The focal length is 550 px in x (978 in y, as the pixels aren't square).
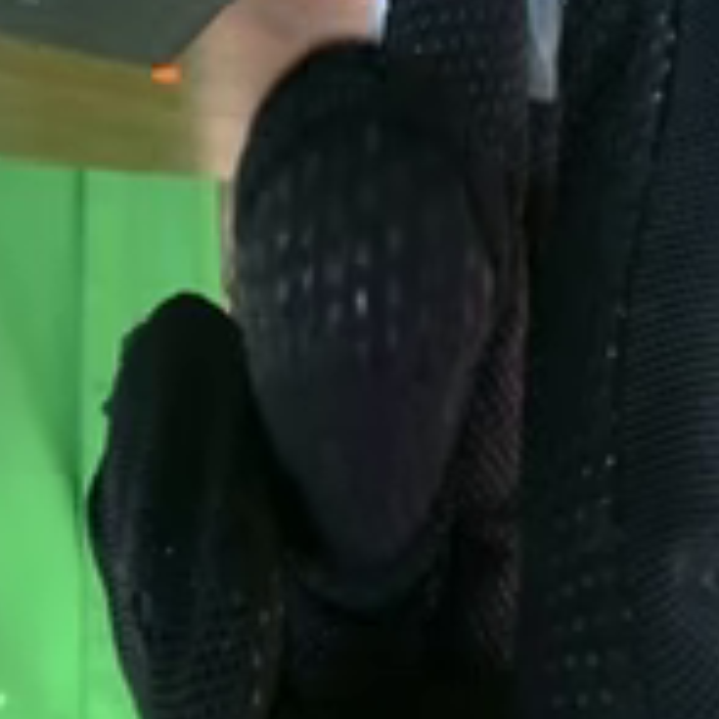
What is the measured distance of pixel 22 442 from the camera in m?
1.03

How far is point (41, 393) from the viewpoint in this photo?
1.06 metres

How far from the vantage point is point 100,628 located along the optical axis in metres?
1.11

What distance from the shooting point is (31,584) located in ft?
3.39

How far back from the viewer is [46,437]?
1.06 meters

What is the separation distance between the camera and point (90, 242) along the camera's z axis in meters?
1.10

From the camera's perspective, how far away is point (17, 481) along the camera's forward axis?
3.361 feet
